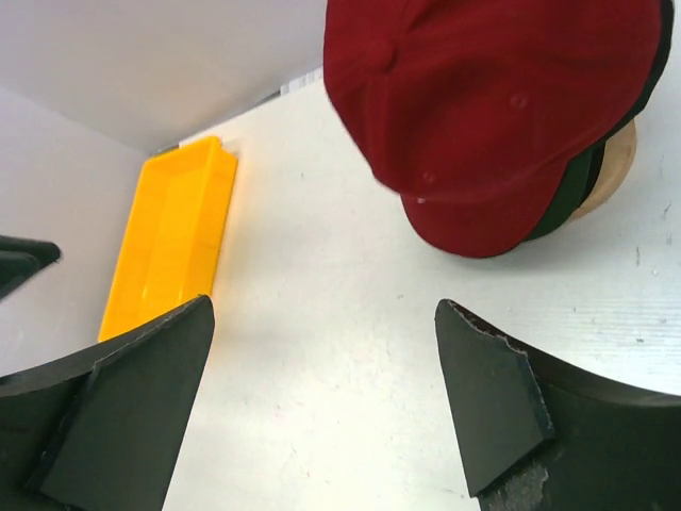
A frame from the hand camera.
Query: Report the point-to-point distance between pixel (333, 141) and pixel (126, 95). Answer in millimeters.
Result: approx 476 millimetres
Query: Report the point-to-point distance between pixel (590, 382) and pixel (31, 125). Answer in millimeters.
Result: approx 1048 millimetres
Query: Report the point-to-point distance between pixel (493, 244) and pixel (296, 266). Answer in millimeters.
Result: approx 294 millimetres
